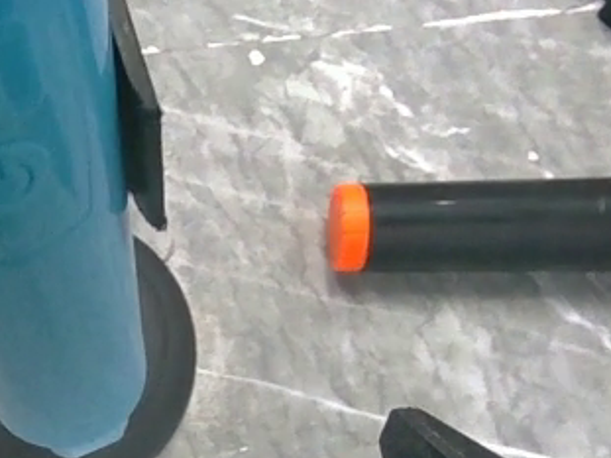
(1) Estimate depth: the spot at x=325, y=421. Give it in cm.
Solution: 31.4 cm
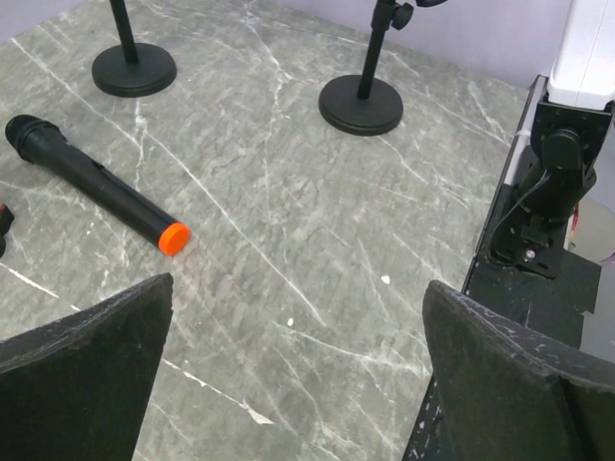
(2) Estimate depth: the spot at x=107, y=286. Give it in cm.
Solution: 40.6 cm
